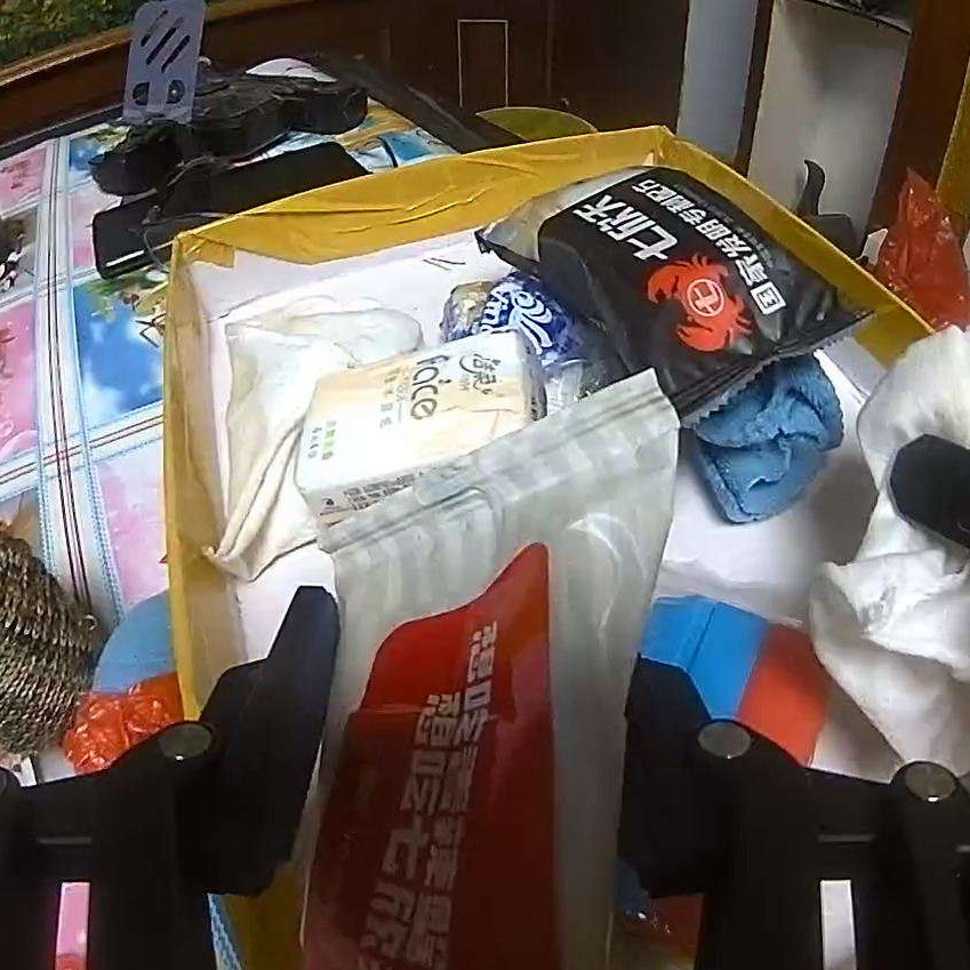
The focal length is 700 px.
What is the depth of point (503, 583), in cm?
9.9
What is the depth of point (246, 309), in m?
0.291
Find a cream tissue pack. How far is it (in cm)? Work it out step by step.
Location: (411, 419)
Endpoints: (295, 468), (529, 347)
Apparent size = √((529 − 295)² + (468 − 347)²) = 263 px
Real size ≈ 7.2 cm
Distance = focal length × real size ÷ apparent size = 700 × 7.2 ÷ 263 = 19.2 cm
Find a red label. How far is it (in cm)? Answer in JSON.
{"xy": [458, 751], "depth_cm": 9.1}
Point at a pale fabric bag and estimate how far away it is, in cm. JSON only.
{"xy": [286, 397], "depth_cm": 21.8}
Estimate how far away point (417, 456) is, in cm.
17.6
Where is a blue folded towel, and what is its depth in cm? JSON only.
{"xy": [767, 431], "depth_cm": 18.5}
